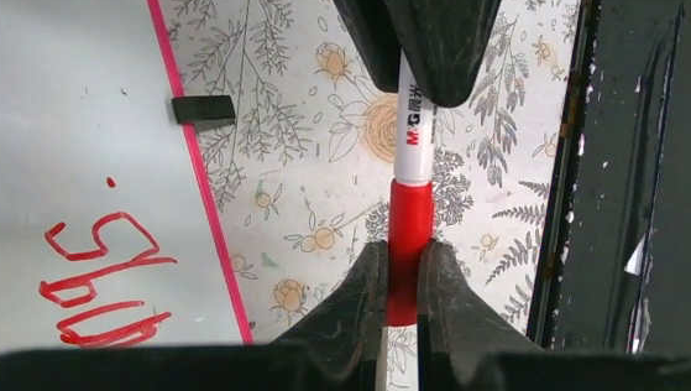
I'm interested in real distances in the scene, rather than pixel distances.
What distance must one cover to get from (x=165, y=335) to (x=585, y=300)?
25.7 centimetres

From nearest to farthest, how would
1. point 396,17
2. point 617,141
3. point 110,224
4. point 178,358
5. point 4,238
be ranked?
point 178,358, point 396,17, point 4,238, point 110,224, point 617,141

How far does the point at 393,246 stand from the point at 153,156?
6.73 inches

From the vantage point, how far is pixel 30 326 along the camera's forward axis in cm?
21.6

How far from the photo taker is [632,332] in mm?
344

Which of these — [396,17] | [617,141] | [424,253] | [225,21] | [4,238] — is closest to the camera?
[396,17]

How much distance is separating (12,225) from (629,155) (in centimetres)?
34.2

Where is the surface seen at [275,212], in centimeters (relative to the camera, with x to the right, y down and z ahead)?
(-4.0, 1.0, 31.8)

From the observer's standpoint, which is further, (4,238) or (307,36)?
(307,36)

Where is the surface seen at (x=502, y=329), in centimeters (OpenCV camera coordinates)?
(2.5, 2.1, 8.2)

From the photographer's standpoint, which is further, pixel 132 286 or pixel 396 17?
pixel 132 286

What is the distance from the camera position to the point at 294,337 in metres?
0.083

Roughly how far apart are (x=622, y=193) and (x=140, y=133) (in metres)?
0.295

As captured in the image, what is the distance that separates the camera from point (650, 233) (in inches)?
13.43

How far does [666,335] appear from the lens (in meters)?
0.345

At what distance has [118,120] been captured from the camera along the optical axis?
0.255 metres

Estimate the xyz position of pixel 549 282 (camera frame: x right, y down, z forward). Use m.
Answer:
(0.136, 0.058, 0.339)

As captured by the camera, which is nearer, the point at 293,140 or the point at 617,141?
the point at 293,140

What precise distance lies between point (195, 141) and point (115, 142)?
0.137ft

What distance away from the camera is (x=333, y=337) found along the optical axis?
8.1cm

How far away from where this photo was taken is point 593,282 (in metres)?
0.341

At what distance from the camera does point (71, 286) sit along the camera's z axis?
229mm

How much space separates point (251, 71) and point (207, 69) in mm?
24
